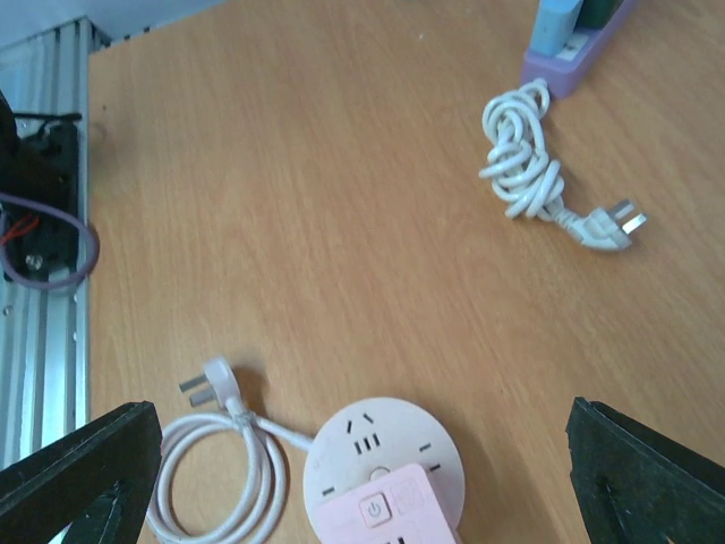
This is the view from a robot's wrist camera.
tool-frame move to the lilac power strip at (562, 70):
right 6.8 inches / up 2.3 inches / forward 13.8 inches
the plug at (222, 388) side relative to gripper (left/right):
left
fingertip plane to the plug at (222, 388):
6.9 inches
tip-to-white round plastic socket offset:
right 0.3 inches / down 5.8 inches / forward 5.4 inches
